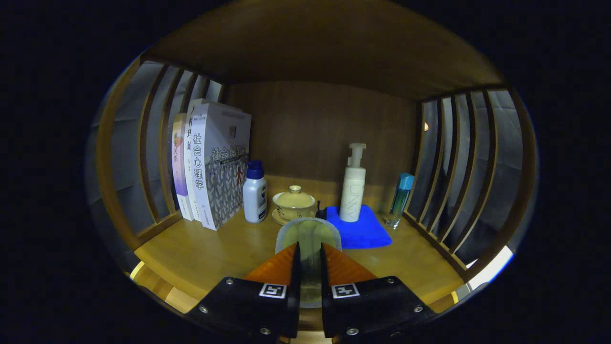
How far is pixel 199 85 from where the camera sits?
0.689ft

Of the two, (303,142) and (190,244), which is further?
(303,142)

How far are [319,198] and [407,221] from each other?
0.243 meters

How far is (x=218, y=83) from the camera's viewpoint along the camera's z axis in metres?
0.279

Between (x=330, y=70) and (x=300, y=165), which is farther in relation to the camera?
(x=300, y=165)

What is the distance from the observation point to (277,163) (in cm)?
37.5

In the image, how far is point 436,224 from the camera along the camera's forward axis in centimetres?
23.2

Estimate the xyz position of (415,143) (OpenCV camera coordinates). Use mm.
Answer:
(282, -106, 338)

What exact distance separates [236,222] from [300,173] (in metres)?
0.199

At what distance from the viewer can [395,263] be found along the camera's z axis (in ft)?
0.621

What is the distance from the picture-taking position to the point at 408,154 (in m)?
0.352

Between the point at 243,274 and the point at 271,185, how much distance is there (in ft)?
0.862

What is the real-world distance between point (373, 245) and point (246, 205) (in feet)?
0.797

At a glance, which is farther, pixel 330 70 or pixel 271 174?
pixel 271 174

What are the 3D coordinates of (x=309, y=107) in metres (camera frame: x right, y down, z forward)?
(0.000, -0.191, 0.335)

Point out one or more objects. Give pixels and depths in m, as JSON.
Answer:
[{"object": "white pump bottle", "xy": [353, 184], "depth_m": 0.292}, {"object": "table", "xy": [210, 252], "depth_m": 0.179}, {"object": "lidded teacup", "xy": [294, 202], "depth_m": 0.273}]

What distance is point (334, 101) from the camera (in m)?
0.328

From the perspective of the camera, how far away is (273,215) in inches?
11.70
